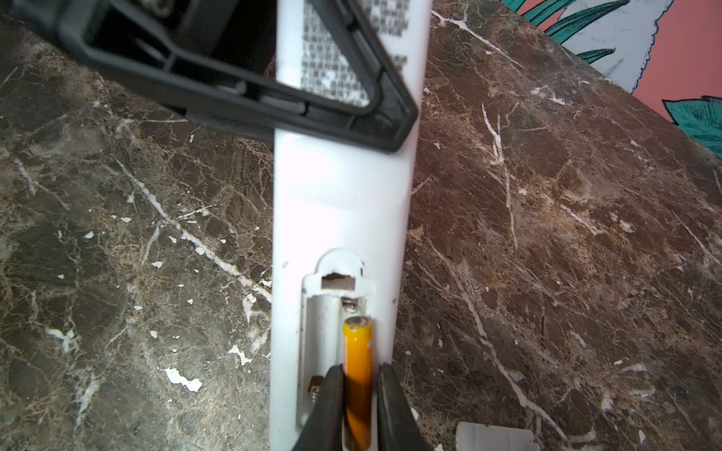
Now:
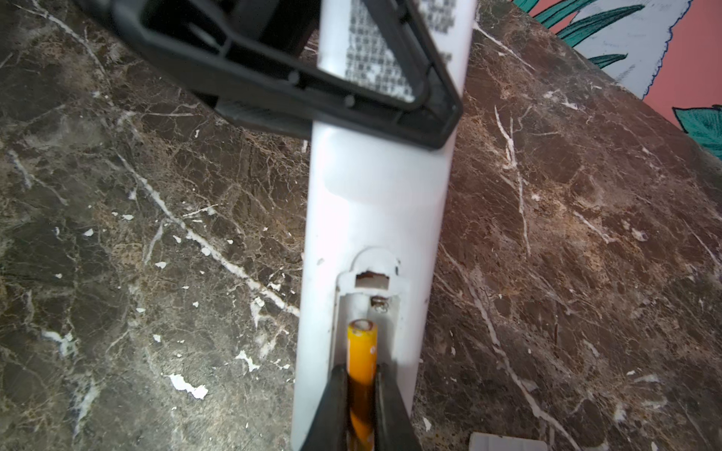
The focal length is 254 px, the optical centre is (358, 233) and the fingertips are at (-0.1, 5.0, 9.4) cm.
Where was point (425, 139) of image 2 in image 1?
[379, 143]
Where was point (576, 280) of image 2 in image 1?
[563, 272]
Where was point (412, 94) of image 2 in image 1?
[367, 98]
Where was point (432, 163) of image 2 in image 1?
[392, 166]
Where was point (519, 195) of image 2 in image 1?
[506, 190]
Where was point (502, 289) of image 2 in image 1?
[489, 282]
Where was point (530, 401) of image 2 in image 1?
[517, 391]
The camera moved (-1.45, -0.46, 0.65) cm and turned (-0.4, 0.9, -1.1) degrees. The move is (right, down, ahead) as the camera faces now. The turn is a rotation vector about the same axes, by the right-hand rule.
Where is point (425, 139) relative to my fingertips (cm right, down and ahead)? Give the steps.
In image 1: (379, 143)
Lens distortion: small
With the camera's turn undone = (379, 143) rotated by (0.4, -0.9, 1.1) degrees = (377, 141)
Disparity in x = 377 - 425 = -48 px
Pixels from centre = 377 - 358 = 19 px
Depth = (focal length * move right - pixels from centre * move ahead) / disparity = (254 * (-1.45) - 19 * 0.65) / (-48) = (-368.3 - 12.35) / (-48) = -380.65 / (-48) = 7.9 cm
Right of the camera = (x - centre x) * depth / focal length = (425 - 358) * 7.9 / 254 = 2.1 cm
Down from the camera = (y - centre y) * depth / focal length = (139 - 233) * 7.9 / 254 = -2.9 cm
From the fingertips = (right, down, depth) - fingertips = (2.1, -2.9, 7.9) - (-0.1, 5.0, 9.4) = (2.2, -7.9, -1.5) cm
If I closed now, would that point be between the fingertips? no
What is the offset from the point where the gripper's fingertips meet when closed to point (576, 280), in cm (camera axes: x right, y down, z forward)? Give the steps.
In image 1: (563, 272)
Lens distortion: small
With the camera's turn undone = (563, 272) rotated by (0.4, -0.9, 1.1) degrees = (556, 274)
Disparity in x = 556 - 576 = -20 px
Pixels from centre = 556 - 358 = 198 px
Depth = (focal length * move right - pixels from centre * move ahead) / disparity = (254 * (-1.45) - 198 * 0.65) / (-20) = (-368.3 - 128.7) / (-20) = -497 / (-20) = 24.9 cm
Right of the camera: about 21.5 cm
Down from the camera: about 4.3 cm
From the fingertips = (right, down, depth) - fingertips = (21.5, 4.3, 24.9) - (-0.1, 5.0, 9.4) = (21.6, -0.7, 15.5) cm
If I closed now, would that point be between the fingertips? no
